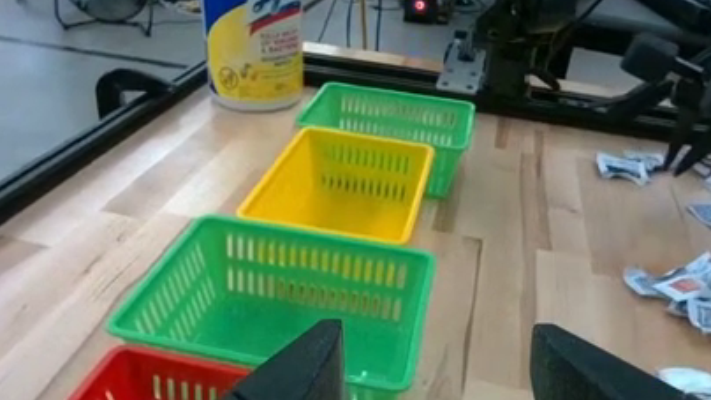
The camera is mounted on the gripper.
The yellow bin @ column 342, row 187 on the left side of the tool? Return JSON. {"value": true}
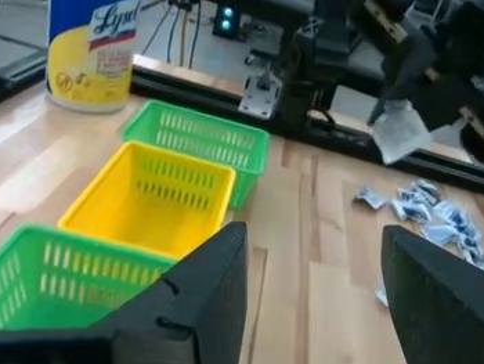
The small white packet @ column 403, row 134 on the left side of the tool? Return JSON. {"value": false}
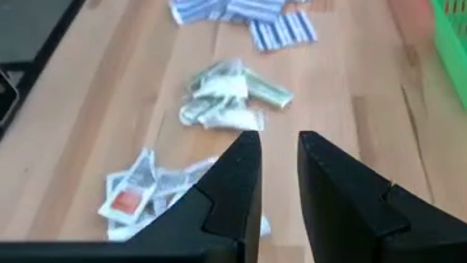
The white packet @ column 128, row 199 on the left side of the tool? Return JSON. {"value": true}
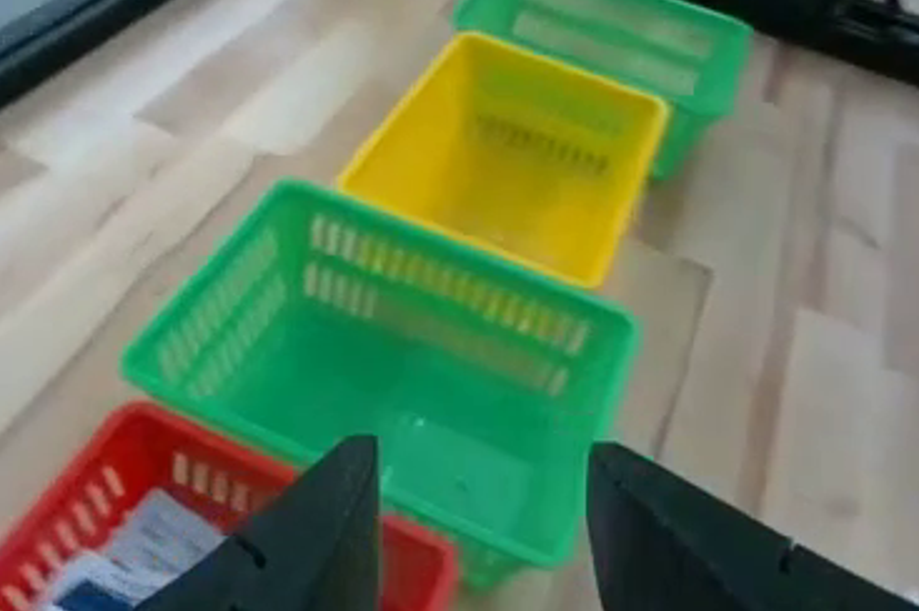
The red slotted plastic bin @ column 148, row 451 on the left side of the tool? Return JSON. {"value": true}
